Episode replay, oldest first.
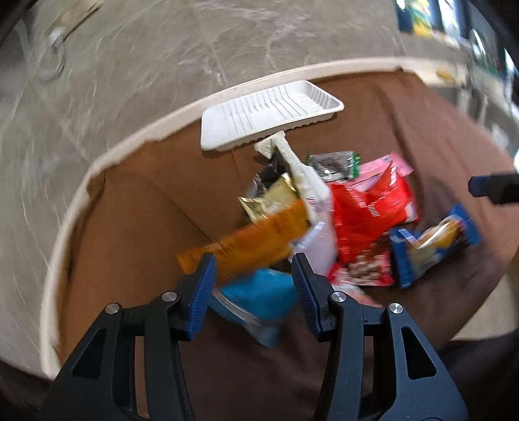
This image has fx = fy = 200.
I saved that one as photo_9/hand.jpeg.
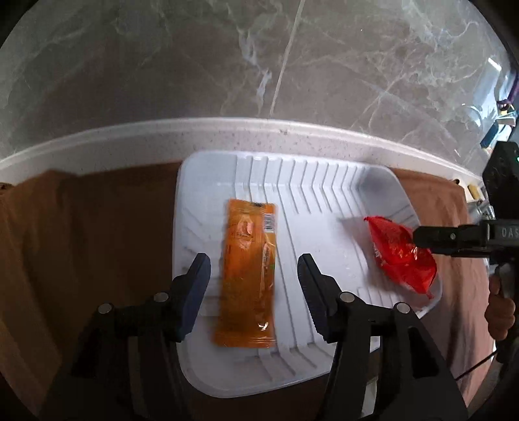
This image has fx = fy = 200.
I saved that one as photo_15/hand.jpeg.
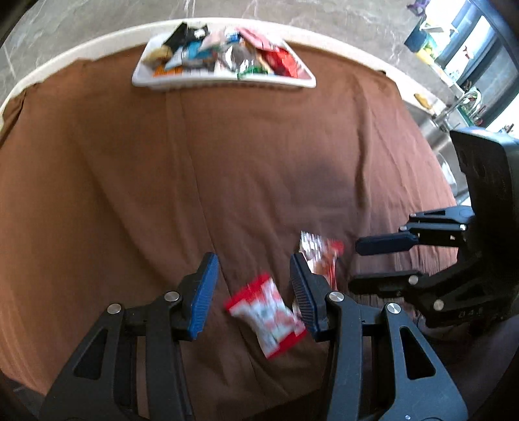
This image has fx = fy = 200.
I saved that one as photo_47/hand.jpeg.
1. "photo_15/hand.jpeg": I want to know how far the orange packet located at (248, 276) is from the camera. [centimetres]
14.4 cm from the camera.
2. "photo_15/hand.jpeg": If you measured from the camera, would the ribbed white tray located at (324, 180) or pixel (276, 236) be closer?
The nearer one is pixel (276, 236).
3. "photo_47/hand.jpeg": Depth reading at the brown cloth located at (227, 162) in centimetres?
I'd say 20.5 cm.
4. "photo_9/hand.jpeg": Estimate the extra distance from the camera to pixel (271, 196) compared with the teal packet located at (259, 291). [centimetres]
I'd say 5.8 cm.
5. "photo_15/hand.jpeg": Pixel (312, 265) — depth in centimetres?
Somewhere near 10.1 cm.
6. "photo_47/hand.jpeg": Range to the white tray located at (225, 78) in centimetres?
It's roughly 24.2 cm from the lens.
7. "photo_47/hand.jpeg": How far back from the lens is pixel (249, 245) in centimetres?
Roughly 17.6 cm.
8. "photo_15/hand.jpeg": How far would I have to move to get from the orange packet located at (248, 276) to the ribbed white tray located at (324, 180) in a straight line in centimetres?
Best guess: 13.9 cm.
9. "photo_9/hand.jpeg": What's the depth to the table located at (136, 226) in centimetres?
Looks like 30.0 cm.
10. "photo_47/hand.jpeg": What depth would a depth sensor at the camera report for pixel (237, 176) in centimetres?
Looks like 20.0 cm.
